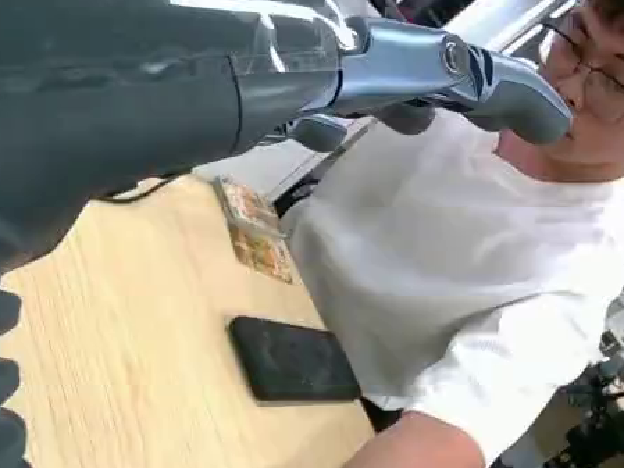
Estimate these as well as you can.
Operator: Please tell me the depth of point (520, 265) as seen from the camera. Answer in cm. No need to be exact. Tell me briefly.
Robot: 59 cm from the camera.
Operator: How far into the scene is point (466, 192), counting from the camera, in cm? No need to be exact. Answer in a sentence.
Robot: The depth is 63 cm.
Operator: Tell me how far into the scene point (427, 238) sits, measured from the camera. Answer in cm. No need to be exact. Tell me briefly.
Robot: Estimated at 64 cm.
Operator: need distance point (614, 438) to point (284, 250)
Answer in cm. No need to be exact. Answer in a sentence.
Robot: That's roughly 173 cm.
